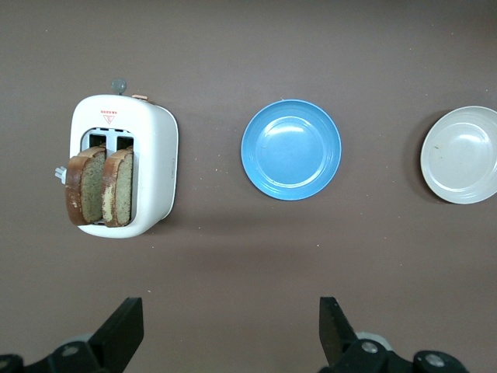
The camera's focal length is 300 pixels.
width of the blue plate - 198 mm.
measured depth of the toaster - 470 mm.
the blue plate distance from lens - 611 mm.
